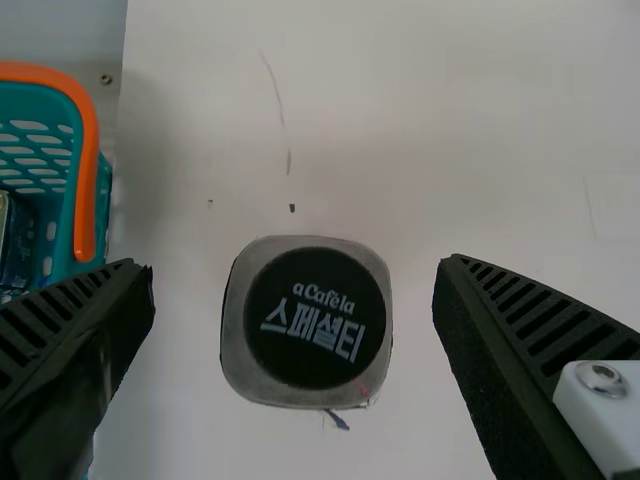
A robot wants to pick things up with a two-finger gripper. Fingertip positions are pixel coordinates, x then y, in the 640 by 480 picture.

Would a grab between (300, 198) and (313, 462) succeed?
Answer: Yes

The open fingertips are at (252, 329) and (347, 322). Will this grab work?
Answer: No

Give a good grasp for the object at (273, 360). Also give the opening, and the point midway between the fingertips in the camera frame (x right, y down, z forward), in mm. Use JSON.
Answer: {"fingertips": [[190, 319], [407, 329]], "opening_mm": 74, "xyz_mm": [-7, 31, 132]}

